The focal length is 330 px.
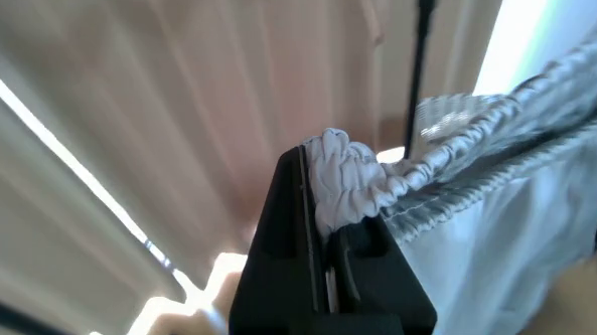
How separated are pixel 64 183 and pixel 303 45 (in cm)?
59.7

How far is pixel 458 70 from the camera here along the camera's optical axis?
127.1cm

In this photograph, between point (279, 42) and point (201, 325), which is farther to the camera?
point (201, 325)

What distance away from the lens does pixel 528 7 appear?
113.4 centimetres

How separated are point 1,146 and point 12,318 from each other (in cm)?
31.7

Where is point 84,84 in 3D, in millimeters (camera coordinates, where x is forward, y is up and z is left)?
(573, 150, 384)

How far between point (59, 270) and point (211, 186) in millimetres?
406

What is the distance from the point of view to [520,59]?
123.5cm

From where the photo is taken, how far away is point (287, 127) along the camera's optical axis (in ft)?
3.044

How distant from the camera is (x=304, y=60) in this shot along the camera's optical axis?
822 mm

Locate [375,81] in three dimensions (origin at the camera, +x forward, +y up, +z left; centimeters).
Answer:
(102.4, 26.6, -23.7)

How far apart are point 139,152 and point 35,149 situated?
7.54 inches

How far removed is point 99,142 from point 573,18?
1.394 m

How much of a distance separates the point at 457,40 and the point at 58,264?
136.6 centimetres

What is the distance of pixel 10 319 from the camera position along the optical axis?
380 mm

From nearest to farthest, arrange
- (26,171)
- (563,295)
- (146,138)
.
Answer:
(26,171), (146,138), (563,295)

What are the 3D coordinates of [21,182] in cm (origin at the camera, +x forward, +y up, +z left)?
(60.9, -2.9, 53.4)

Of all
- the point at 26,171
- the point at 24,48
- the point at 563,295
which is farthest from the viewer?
the point at 563,295

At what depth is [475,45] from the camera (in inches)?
48.71

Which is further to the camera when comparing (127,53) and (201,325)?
(201,325)

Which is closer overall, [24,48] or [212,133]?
[24,48]

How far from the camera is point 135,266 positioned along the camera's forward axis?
0.869 meters

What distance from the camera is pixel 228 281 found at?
3.607ft
